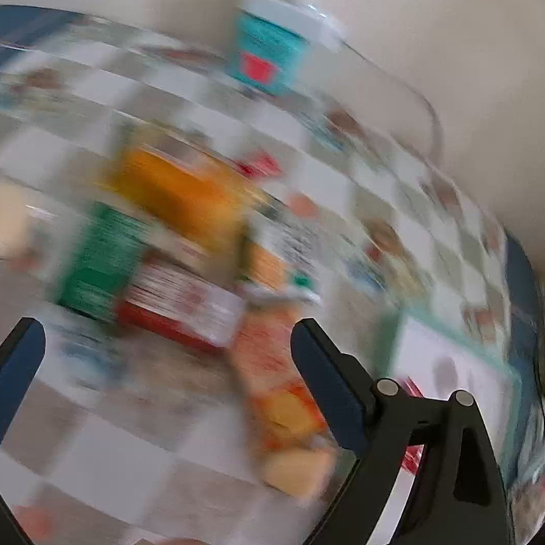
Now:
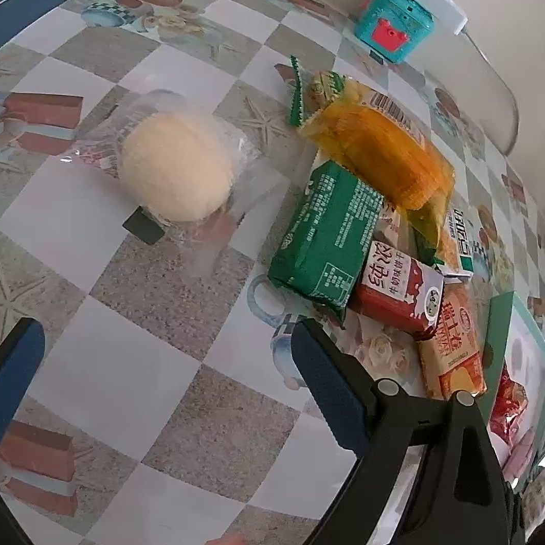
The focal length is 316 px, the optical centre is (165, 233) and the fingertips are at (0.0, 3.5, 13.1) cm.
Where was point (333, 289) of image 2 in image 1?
[85, 303]
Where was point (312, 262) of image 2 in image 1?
[72, 282]
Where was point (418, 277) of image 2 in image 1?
[195, 296]
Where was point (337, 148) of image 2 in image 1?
[124, 190]
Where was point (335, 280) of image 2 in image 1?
[87, 296]
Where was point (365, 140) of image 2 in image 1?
[137, 180]
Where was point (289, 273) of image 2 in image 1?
[61, 292]
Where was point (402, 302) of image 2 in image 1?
[168, 318]
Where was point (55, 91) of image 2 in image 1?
out of view
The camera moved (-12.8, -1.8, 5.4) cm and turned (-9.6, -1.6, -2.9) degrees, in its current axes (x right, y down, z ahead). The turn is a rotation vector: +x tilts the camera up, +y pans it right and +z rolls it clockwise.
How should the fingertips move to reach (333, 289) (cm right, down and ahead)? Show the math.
Same point in image 1: (85, 303)
Lens distortion: too large to triangulate
Depth ≈ 14.3 cm
Right of the camera ≈ 8.5 cm
Down from the camera ≈ 2.9 cm
From the fingertips = (right, down, depth) - fingertips = (8.5, 2.9, 14.3) - (0.0, 3.5, 13.1) = (8.5, -0.6, 1.2) cm
Between the fingers? no
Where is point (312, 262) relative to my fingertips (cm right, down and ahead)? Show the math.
Same point in image 1: (72, 282)
Lens distortion: large, but it mostly cancels out here
With the camera's turn undone = (72, 282) rotated by (9.6, 1.6, 2.9) degrees = (81, 224)
Disparity in x = 81 - 312 = -231 px
Pixels from centre = 81 - 165 = -84 px
Depth = (focal length · move right - pixels from centre · move ahead) / disparity = (316 · (-12.8) - (-84) · 5.4) / (-231) = (-4044.8 - (-453.6)) / (-231) = -3591.2 / (-231) = 15.5 cm
Right of the camera ≈ 7.8 cm
Down from the camera ≈ 1.6 cm
From the fingertips = (right, down, depth) - fingertips = (7.8, 1.6, 15.5) - (0.0, 3.5, 13.1) = (7.8, -1.9, 2.4) cm
Between the fingers? no
